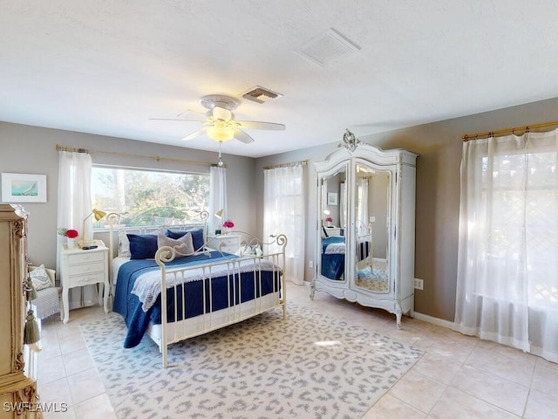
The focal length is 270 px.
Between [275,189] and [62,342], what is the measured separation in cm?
360

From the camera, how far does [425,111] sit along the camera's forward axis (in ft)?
9.48

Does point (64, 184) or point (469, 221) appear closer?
point (469, 221)

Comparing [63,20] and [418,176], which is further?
[418,176]

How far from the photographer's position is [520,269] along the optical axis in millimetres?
2627

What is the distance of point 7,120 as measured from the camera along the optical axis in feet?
10.6

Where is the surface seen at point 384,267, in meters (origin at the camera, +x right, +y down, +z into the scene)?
(1.26, 0.70, 3.29)

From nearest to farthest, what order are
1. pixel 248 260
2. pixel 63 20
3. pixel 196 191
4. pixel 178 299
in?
pixel 63 20
pixel 178 299
pixel 248 260
pixel 196 191

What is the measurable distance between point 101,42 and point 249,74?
94cm

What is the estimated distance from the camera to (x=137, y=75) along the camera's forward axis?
2.07m

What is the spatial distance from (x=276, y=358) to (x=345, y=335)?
0.86 metres

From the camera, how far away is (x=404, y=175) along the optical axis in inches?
125

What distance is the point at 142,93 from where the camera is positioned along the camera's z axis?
7.93ft

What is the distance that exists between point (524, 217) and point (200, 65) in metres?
3.14

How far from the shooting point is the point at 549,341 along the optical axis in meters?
2.48

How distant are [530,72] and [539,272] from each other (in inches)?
69.4

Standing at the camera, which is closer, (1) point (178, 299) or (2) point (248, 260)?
(1) point (178, 299)

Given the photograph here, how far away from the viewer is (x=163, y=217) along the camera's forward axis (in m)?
4.50

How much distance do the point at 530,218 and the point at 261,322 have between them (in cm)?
294

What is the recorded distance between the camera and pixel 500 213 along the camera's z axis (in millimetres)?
2746

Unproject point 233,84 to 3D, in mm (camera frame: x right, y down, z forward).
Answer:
(-369, -1008, 2211)

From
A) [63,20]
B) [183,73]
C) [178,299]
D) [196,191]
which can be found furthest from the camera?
[196,191]

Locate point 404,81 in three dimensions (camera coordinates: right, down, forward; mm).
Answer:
(996, -1017, 2184)
